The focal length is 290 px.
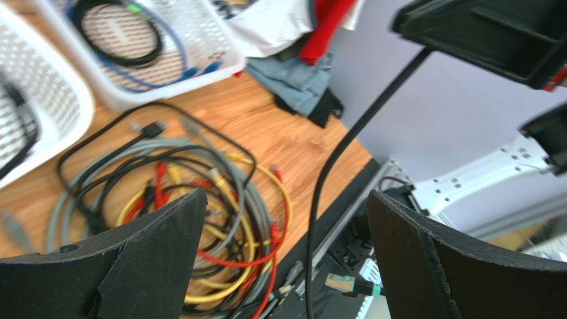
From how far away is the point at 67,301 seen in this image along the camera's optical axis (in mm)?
57

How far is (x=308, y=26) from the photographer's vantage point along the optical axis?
0.608 m

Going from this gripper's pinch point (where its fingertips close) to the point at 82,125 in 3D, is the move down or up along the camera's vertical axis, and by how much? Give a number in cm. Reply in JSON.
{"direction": "up", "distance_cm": 6.1}

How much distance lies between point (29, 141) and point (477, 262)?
463 mm

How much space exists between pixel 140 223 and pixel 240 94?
557 mm

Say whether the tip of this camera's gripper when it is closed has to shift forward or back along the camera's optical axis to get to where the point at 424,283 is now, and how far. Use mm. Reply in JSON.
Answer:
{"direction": "back", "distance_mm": 62}

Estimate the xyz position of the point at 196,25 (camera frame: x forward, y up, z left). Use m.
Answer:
(0.545, 0.261, 0.175)

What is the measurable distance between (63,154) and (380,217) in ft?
1.357

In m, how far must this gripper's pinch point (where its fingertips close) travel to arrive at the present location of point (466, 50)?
0.132

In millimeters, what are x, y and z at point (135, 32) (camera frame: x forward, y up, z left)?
(517, 236, 276)

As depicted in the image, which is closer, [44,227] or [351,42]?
[44,227]

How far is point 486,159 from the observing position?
44.5cm

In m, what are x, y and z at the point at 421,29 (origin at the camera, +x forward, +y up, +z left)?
(0.153, 0.071, -0.072)

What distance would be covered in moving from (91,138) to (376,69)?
63.9 centimetres

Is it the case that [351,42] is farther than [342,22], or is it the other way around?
[351,42]

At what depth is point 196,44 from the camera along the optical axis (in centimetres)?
56.0

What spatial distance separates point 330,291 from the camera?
47.4 cm

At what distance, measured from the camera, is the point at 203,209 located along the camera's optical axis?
0.145 meters

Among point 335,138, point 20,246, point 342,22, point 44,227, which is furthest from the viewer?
point 335,138

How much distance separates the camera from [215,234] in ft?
1.341

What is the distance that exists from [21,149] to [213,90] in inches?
12.81

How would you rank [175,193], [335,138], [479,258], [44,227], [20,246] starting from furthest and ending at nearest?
[335,138]
[175,193]
[44,227]
[20,246]
[479,258]

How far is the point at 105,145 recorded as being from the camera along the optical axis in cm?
40.8

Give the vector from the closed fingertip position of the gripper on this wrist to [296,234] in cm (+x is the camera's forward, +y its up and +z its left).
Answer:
(35.7, -10.8, -1.7)

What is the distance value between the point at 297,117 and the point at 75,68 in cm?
43.6

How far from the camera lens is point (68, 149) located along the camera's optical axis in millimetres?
377

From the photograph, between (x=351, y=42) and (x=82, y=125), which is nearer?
(x=82, y=125)
